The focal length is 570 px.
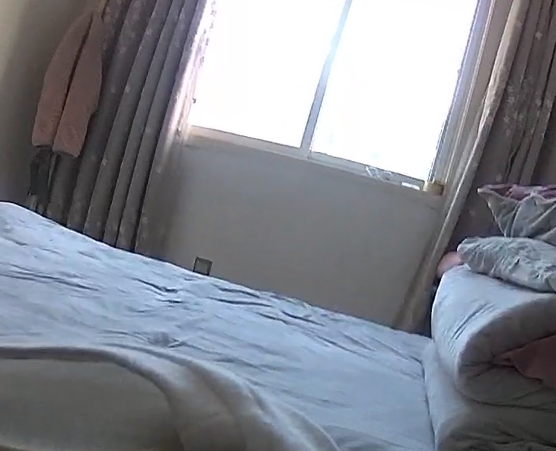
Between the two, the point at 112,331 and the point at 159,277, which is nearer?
the point at 112,331

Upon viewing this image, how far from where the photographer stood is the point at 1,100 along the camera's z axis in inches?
94.10

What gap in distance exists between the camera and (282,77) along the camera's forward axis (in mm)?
2726

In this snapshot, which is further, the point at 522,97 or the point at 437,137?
the point at 437,137

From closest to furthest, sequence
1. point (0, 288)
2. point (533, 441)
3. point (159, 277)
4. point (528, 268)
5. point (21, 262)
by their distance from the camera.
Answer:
point (533, 441), point (528, 268), point (0, 288), point (21, 262), point (159, 277)

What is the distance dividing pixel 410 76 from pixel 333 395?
2.131 metres

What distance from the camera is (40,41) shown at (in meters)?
2.530

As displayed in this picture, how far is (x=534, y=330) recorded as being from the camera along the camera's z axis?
0.650 meters

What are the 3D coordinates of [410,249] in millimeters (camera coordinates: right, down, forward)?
(583, 100, 2470)

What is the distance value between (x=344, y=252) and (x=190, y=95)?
3.427ft

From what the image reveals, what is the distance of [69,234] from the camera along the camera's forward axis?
166.2 centimetres

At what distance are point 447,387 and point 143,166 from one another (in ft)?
6.840

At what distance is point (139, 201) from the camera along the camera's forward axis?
8.581ft

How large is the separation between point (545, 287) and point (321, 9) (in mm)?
2309

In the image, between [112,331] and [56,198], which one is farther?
[56,198]

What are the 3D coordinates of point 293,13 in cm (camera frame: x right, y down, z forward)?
(6.1, -107.3, 270.9)

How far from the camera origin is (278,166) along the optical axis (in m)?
2.620

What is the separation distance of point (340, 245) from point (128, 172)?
1046 millimetres

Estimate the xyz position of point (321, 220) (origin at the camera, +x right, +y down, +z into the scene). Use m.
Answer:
(0.196, -0.022, 2.565)

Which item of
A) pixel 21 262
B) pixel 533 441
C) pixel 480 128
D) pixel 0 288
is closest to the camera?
pixel 533 441

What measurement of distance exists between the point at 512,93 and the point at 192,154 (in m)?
1.483

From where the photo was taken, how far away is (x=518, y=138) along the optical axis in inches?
90.59

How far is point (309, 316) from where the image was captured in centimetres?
138.7
